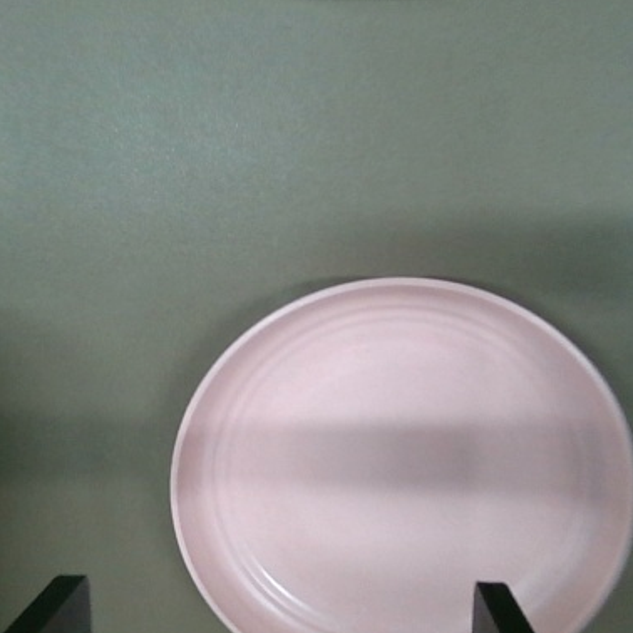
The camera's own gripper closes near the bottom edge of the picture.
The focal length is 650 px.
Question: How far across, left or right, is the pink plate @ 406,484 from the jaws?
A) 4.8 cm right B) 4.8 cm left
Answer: A)

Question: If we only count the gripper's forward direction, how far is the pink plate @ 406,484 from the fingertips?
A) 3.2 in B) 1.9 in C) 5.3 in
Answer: C)

